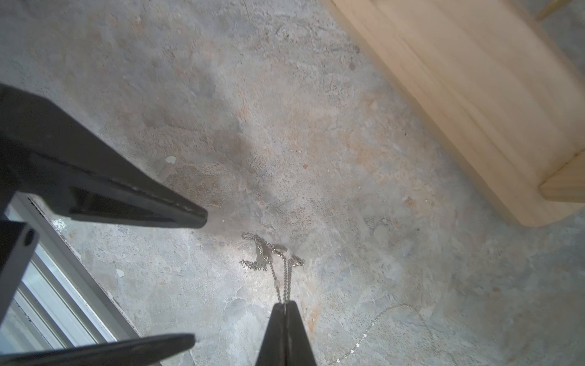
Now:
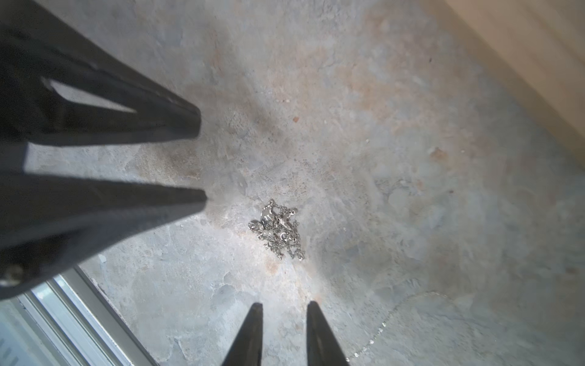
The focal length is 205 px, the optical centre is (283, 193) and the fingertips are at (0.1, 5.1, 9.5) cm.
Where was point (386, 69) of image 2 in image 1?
[374, 137]
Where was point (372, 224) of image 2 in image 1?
[361, 251]
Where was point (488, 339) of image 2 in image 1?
[442, 340]
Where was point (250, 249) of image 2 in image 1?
[262, 268]
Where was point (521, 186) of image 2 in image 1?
[464, 228]
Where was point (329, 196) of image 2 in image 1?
[329, 228]
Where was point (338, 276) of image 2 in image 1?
[333, 292]
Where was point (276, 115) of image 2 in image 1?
[289, 161]
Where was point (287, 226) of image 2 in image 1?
[293, 250]
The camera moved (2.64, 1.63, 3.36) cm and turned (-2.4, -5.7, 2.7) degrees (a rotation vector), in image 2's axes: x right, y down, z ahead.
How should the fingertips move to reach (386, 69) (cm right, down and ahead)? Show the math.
Same point in image 1: (374, 137)
Lens distortion: small
Corrected for the turn = (374, 137) rotated by (2.4, 5.7, -2.7) degrees = (398, 119)
Parallax in y = 119 - 69 = 50 px
Pixels from centre = 119 - 193 = -74 px
Depth = (focal length · move down - pixels from centre · move ahead) / parallax = (205 · 1.63 - (-74) · 3.36) / 50 = (334.15 - (-248.64)) / 50 = 582.79 / 50 = 11.7 cm
Right of the camera ≈ 5.9 cm
Down from the camera ≈ -6.6 cm
Offset = (right, down, depth) - fingertips = (5.9, -6.6, 11.7) - (0.1, 5.1, 9.5) = (5.8, -11.7, 2.2) cm
Between the fingers? no
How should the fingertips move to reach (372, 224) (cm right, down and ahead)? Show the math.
Same point in image 1: (361, 251)
Lens distortion: small, but non-square pixels can throw off triangulation
Depth by eye ≈ 13.5 cm
Right of the camera = (x - centre x) · depth / focal length = (372 - 283) · 13.5 / 205 = 5.9 cm
Down from the camera = (y - centre y) · depth / focal length = (224 - 193) · 13.5 / 205 = 2.0 cm
Offset = (right, down, depth) - fingertips = (5.9, 2.0, 13.5) - (0.1, 5.1, 9.5) = (5.8, -3.1, 4.0) cm
Between the fingers? no
